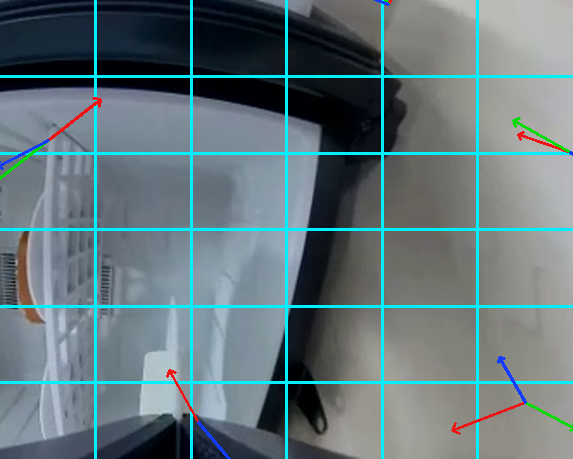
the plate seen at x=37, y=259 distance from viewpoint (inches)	5.3
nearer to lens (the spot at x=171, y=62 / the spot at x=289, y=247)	spot at x=171, y=62
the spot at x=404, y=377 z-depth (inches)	5.5
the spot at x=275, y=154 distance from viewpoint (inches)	7.8
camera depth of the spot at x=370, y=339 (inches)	6.8
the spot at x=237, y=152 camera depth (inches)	8.8
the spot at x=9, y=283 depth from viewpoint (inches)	9.0
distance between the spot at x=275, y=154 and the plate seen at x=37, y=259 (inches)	7.7
